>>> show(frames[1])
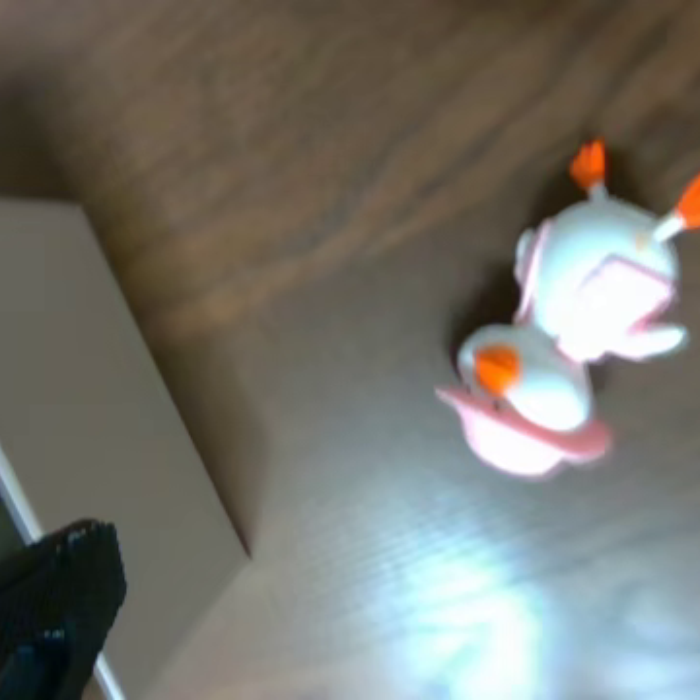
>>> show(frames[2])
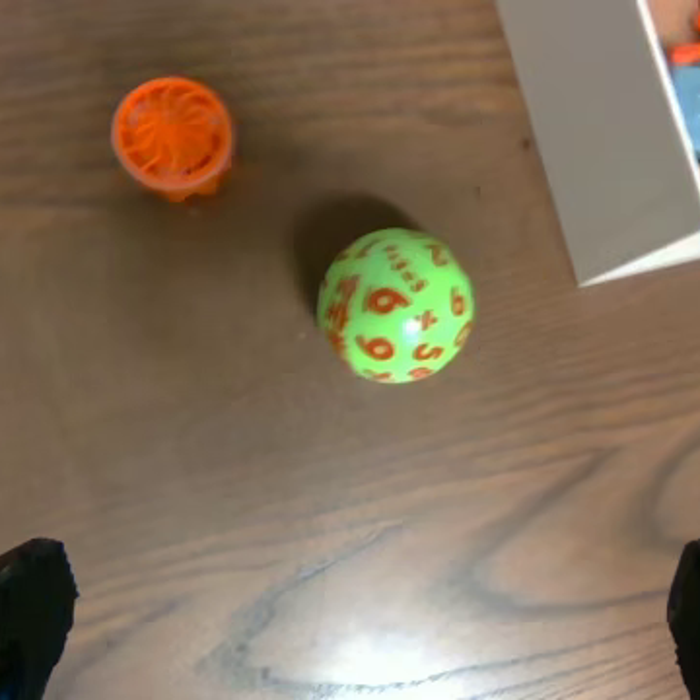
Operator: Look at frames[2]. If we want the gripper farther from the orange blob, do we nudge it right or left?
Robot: right
